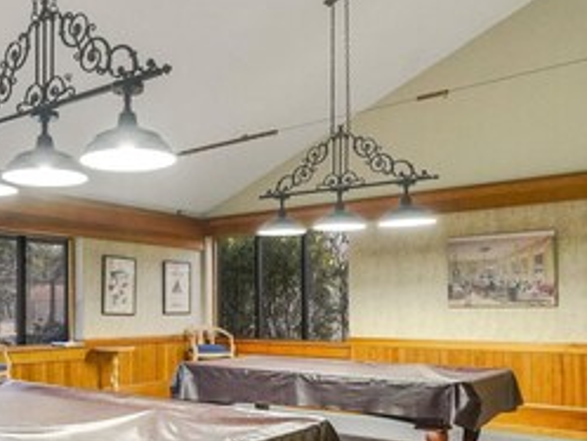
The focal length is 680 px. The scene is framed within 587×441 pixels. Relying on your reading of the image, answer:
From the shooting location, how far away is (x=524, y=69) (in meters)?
7.69

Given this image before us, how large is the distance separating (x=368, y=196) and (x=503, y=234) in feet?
4.93

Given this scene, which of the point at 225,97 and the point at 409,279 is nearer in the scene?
the point at 225,97

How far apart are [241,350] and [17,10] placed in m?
5.52

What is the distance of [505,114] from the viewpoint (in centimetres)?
778

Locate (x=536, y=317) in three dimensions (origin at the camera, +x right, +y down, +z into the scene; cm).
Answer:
(229, 100, 738)

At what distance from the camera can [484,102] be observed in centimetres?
789

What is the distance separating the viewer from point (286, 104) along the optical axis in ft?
24.9

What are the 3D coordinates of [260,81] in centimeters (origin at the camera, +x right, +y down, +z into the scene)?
(-37, -129, 688)

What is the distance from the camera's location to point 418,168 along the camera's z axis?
817 cm

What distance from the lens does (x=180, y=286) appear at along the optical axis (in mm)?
9152

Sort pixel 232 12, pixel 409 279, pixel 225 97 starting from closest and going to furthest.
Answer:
pixel 232 12
pixel 225 97
pixel 409 279

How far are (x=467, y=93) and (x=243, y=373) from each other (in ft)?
13.9

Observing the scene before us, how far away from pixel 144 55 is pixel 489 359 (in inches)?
181

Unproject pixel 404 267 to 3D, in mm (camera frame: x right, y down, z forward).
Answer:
(1157, 566, 8092)

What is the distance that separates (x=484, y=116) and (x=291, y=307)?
308 centimetres

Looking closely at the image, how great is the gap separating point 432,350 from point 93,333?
3.77m

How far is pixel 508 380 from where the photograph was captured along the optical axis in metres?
5.16

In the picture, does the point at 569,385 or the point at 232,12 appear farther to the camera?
the point at 569,385

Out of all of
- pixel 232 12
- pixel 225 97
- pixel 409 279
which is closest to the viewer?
pixel 232 12

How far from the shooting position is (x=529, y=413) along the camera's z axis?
7220mm

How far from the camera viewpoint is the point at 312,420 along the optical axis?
2.84 m

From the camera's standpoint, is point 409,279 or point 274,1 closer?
point 274,1
